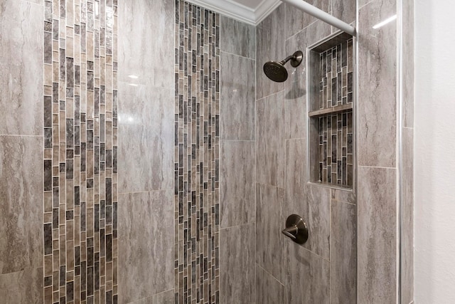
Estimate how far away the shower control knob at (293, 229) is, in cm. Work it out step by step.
Endpoints: (285, 220), (308, 237)
Real span ≈ 13.8 cm
Span in pixels = sqrt((308 - 285)^2 + (237 - 220)^2) = 29 px
Focal length ≈ 220 px
Depth = focal length * real span / span in pixels = 220 * 13.8 / 29 = 104.7 cm
